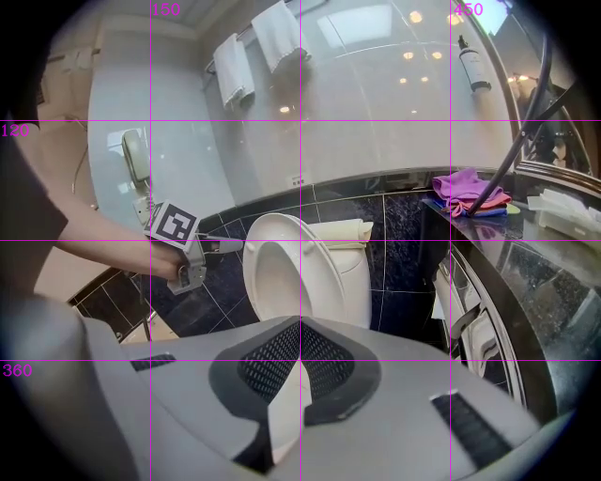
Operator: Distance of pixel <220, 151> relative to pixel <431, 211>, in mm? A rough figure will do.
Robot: 898 millimetres
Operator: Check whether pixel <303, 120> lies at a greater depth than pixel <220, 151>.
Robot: no
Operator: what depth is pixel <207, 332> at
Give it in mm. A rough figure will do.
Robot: 545 millimetres
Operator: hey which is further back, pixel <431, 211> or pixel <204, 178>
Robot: pixel <204, 178>
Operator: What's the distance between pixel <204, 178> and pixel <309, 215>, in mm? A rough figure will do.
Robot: 526 millimetres
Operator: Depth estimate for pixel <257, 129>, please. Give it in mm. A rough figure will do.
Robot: 457 millimetres
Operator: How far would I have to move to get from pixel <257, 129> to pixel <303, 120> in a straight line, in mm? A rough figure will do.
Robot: 200 millimetres
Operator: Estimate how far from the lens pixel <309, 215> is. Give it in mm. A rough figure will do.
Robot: 548 millimetres
